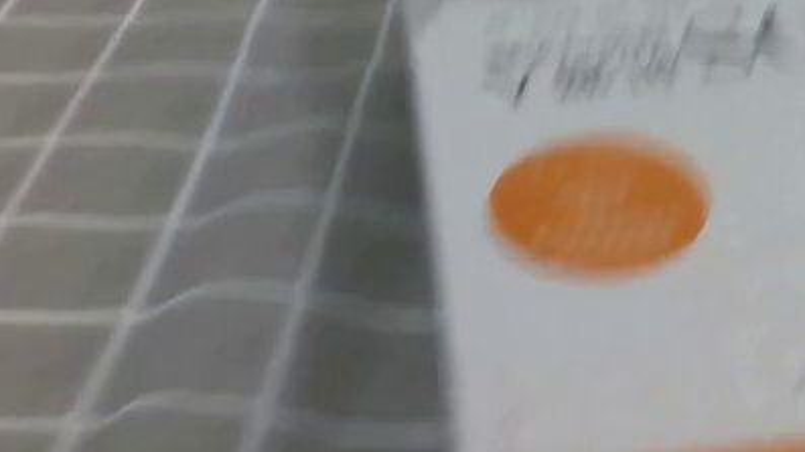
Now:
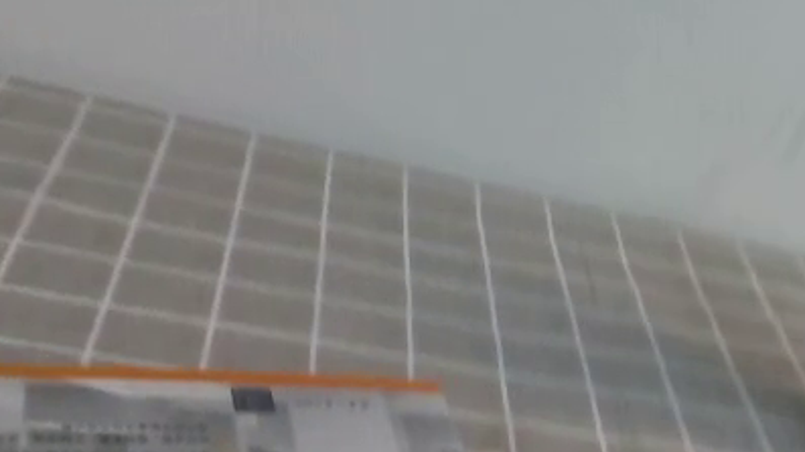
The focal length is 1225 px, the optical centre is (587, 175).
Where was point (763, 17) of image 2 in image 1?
out of view
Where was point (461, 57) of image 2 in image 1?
out of view
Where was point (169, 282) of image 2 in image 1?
out of view
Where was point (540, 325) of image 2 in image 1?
out of view
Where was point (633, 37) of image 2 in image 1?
out of view
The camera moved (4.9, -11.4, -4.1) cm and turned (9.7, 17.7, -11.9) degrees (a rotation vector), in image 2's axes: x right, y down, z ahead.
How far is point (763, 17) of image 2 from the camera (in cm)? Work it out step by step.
Match in image 1: out of view, so can't triangulate
Depth ≈ 78.5 cm
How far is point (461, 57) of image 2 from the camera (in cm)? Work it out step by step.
Match in image 1: out of view, so can't triangulate
Depth ≈ 77.1 cm
